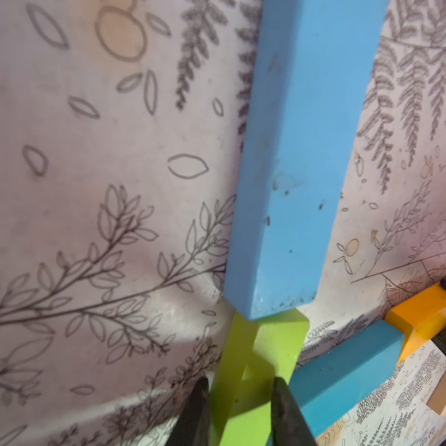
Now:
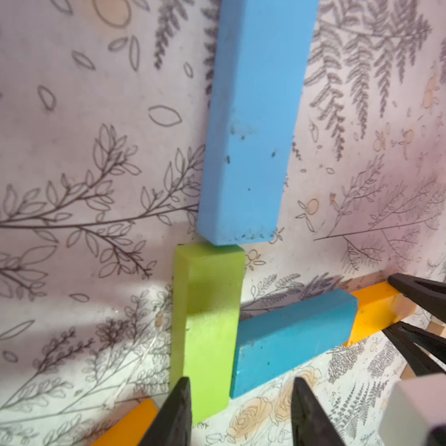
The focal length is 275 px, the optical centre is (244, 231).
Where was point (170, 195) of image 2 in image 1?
[193, 258]
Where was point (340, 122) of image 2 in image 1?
[388, 150]
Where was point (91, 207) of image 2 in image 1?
[96, 286]
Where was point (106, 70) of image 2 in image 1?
[114, 116]
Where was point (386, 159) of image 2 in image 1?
[432, 185]
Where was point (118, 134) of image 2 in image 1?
[130, 195]
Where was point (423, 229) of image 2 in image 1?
out of view
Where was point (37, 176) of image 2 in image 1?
[26, 259]
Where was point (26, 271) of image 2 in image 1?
[14, 373]
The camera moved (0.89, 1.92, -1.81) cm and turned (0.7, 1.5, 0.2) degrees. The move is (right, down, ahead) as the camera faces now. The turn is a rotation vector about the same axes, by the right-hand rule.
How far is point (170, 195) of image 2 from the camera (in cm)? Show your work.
Match in image 1: (193, 258)
Lens distortion: small
Without the rotation = (193, 258) rotated by (-0.7, -1.5, -0.2) degrees = (186, 262)
Disparity in y = 262 - 195 = 67 px
Pixels from centre = 262 - 231 = 31 px
Depth = (focal length * move down - pixels from centre * move ahead) / disparity = (275 * 1.92 - 31 * (-1.81)) / 67 = (528 - (-56.11)) / 67 = 584.11 / 67 = 8.7 cm
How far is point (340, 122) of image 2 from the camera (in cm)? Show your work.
Match in image 1: (388, 150)
Lens distortion: small, but non-square pixels can throw off triangulation
Estimated depth ≈ 12.9 cm
